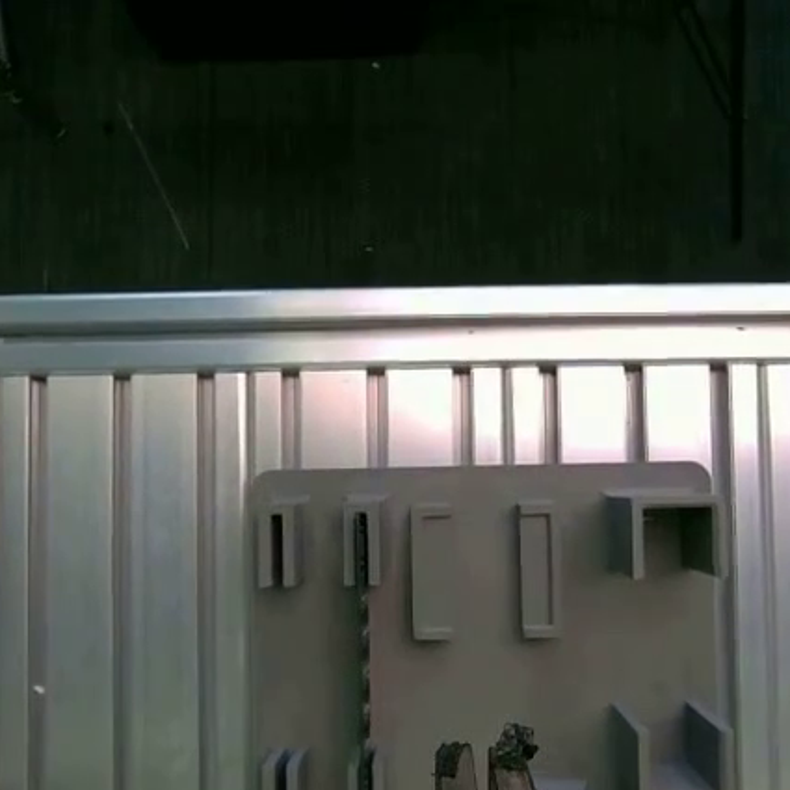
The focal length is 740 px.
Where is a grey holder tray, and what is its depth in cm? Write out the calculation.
Position in the image: (543, 599)
Edges: (251, 661), (720, 651)
Size in the image = sqrt((720 - 251)**2 + (661 - 651)**2) = 469 px
Physical size ~ 21.1 cm
Depth = focal length * physical size / size in the image = 740 * 21.1 / 469 = 33.3 cm
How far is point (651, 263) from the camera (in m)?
1.16
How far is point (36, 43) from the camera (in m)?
1.20
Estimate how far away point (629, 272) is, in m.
1.16
